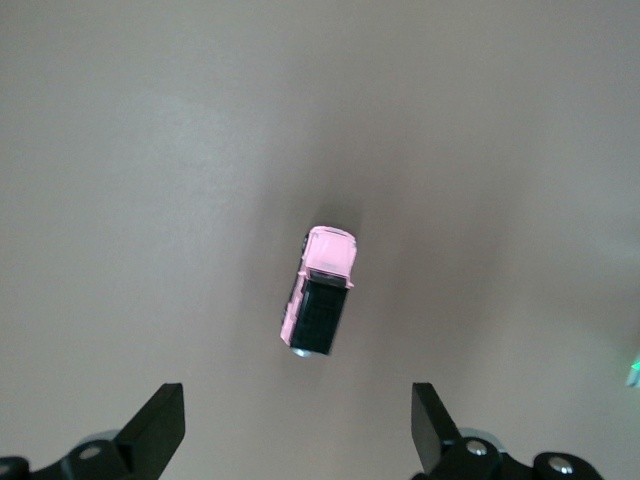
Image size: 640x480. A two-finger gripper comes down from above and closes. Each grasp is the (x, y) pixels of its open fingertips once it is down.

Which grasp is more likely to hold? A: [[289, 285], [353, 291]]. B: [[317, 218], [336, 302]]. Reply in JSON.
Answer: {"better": "A", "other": "finger_hits_object"}

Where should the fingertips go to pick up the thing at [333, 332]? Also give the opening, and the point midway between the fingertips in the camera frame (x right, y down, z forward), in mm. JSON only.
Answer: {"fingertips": [[286, 283], [349, 297]], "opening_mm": 68, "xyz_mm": [-5, 47, 398]}

